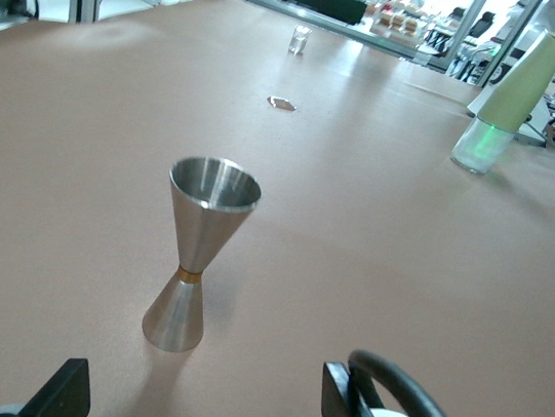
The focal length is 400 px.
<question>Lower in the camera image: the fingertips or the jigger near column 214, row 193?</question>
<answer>the fingertips</answer>
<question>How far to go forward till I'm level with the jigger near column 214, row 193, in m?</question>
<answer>0.060</answer>
